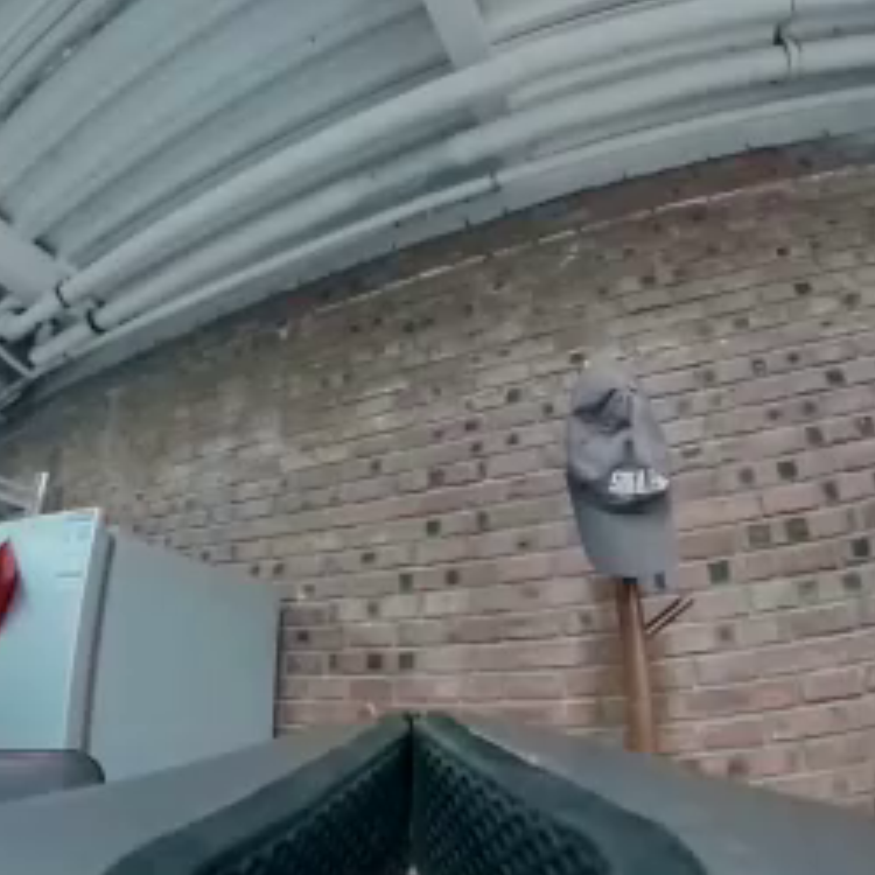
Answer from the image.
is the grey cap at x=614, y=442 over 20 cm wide no
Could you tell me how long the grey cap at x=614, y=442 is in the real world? Estimated 26.9 cm.
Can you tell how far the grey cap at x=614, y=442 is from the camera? I'd estimate 61.4 cm.
